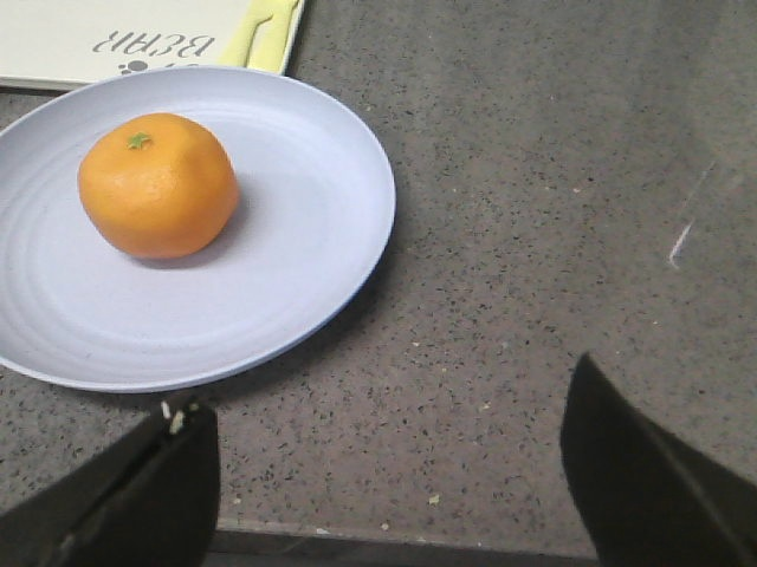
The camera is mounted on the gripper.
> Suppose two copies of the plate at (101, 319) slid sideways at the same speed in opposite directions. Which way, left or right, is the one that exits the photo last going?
right
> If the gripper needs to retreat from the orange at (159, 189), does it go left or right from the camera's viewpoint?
right
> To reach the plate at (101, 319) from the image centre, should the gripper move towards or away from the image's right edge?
away from
